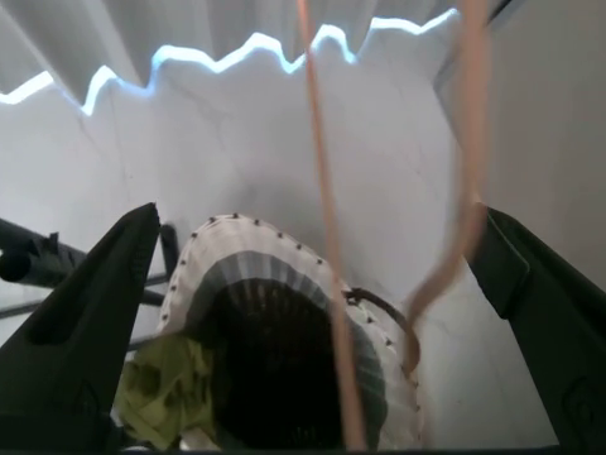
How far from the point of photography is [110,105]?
1.092m

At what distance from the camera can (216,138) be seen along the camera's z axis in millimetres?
1115

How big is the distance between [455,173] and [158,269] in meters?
0.855

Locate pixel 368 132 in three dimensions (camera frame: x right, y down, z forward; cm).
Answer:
(18.2, -27.1, 118.0)

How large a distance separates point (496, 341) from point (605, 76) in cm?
66.1

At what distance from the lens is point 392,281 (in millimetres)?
1096

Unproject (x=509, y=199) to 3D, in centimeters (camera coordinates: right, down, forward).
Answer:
(54.1, -7.5, 110.3)

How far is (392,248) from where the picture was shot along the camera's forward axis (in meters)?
1.115

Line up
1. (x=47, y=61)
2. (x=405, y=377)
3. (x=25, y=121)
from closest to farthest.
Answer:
(x=405, y=377) → (x=47, y=61) → (x=25, y=121)

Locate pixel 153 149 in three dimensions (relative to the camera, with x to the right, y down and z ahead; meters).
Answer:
(-0.405, -0.209, 1.086)

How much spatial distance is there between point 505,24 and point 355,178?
1.676 ft

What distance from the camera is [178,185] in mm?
1076

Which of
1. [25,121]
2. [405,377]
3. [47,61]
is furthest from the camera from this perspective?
[25,121]

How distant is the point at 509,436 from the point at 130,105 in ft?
4.341

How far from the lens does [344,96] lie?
1.193m

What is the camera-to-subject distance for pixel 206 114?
3.688ft

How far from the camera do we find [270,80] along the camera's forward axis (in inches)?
46.14

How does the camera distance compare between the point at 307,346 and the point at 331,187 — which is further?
the point at 331,187

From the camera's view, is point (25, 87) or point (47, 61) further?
point (25, 87)

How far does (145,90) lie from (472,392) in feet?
3.879

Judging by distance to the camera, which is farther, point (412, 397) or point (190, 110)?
point (190, 110)

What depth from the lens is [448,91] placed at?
120.3cm

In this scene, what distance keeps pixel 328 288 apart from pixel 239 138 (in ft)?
1.955
